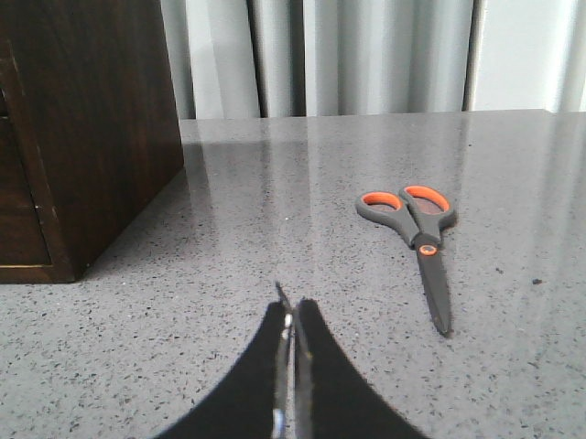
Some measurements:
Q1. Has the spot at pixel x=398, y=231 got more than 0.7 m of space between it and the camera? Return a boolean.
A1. false

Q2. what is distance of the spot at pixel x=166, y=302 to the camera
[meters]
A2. 0.280 m

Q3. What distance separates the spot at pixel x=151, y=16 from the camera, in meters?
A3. 0.426 m

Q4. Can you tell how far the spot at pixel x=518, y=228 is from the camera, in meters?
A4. 0.348 m

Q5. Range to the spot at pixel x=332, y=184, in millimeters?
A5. 455 mm

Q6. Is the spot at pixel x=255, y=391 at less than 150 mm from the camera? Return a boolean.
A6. true

